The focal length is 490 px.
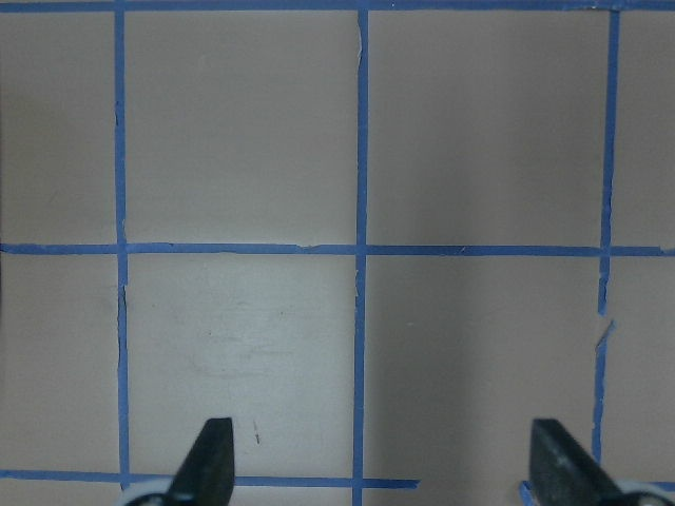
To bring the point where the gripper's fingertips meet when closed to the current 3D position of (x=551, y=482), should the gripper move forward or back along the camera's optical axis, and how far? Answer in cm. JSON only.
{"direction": "back", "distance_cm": 3.0}

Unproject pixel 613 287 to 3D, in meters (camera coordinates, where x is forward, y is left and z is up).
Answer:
(0.487, -0.272, -0.032)

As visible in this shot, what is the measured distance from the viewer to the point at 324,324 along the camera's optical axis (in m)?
0.494

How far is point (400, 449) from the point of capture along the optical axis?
49.9 centimetres

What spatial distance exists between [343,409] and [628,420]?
0.947 ft

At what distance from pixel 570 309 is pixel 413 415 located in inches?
7.46

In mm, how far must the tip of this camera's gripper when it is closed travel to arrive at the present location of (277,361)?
349

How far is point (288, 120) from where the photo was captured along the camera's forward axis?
0.484m

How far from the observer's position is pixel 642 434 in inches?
19.47

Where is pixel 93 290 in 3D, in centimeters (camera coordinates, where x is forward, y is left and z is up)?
(49.6, 25.1, -3.6)

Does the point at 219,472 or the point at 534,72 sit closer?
the point at 219,472

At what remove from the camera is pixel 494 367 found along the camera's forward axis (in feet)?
1.618

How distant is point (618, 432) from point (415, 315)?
0.784 feet

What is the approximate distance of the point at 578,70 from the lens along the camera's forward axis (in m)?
0.476

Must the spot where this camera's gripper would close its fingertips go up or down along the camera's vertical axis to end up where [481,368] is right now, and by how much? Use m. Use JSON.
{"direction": "down", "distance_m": 0.057}

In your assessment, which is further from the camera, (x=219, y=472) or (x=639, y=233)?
(x=639, y=233)

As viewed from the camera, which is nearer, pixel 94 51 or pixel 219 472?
pixel 219 472

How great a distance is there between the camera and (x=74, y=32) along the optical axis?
48.2 cm

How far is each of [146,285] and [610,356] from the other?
473 millimetres

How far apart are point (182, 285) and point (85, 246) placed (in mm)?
106

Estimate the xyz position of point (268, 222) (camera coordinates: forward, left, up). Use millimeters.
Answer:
(490, 72, 32)

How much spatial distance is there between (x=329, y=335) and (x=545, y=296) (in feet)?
0.721

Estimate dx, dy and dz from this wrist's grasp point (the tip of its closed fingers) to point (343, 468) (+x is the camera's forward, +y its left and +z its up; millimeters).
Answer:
(341, 9, -162)

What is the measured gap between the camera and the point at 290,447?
0.501 m

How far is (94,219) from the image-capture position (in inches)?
19.38
